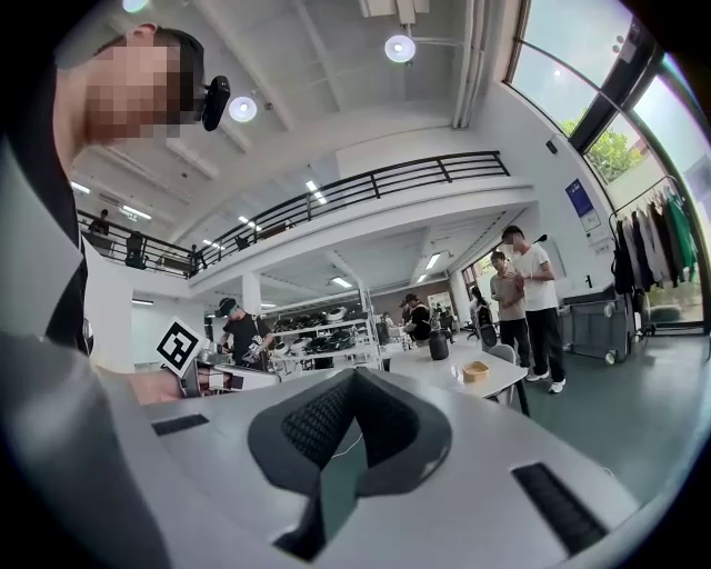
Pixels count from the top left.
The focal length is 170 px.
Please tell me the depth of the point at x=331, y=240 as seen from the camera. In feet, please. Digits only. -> 8.2
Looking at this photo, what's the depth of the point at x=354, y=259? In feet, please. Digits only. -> 13.2
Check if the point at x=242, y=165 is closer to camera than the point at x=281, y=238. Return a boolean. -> False
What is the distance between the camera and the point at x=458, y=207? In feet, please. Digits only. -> 7.0
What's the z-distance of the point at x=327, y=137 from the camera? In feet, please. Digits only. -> 10.6
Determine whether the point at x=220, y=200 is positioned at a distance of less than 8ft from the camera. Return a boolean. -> False
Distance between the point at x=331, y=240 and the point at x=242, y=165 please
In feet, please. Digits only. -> 14.0
